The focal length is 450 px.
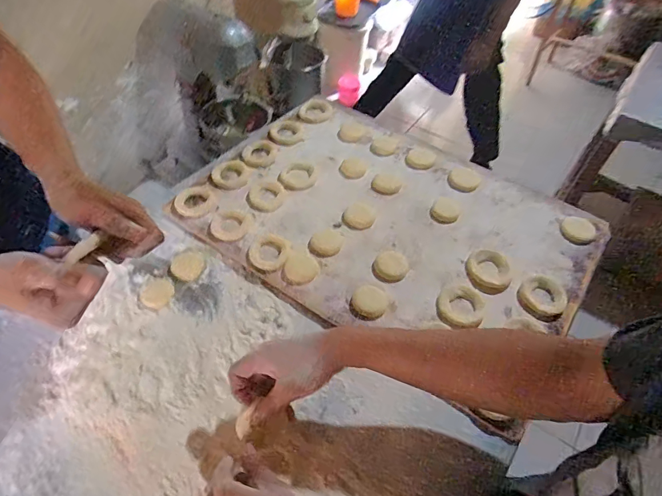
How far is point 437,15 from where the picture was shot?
1.736 meters

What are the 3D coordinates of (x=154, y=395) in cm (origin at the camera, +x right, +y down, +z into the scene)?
(-20.7, 17.4, 52.5)

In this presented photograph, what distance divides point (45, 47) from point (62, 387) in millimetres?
1554

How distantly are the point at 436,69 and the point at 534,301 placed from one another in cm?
167.4

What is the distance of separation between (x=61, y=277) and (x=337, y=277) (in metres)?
0.347

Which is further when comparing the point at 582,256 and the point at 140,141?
the point at 140,141

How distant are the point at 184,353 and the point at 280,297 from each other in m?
0.146

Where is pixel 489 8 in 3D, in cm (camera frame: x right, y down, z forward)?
(62.2, -94.0, 174.8)

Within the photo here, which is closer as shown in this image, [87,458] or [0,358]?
[87,458]

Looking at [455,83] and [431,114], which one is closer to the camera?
[455,83]

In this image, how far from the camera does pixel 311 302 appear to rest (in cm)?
62.5

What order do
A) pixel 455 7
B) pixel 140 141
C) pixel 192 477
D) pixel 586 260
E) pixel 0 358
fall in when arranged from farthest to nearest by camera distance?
pixel 140 141 > pixel 455 7 > pixel 586 260 > pixel 0 358 > pixel 192 477

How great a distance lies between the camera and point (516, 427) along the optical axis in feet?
1.722

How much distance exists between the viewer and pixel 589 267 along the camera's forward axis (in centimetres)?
69.1

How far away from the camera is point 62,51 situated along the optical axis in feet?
5.316

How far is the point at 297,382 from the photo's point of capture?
1.488ft

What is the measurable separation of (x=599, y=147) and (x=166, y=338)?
4.936 ft

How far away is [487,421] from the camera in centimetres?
52.8

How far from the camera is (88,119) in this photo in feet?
5.964

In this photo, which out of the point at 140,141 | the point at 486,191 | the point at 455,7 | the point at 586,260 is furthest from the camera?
the point at 140,141

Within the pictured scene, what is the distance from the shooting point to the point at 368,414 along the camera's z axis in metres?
0.534

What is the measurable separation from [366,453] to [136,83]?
1748mm

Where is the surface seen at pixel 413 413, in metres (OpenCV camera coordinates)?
(0.099, 0.198, 0.535)
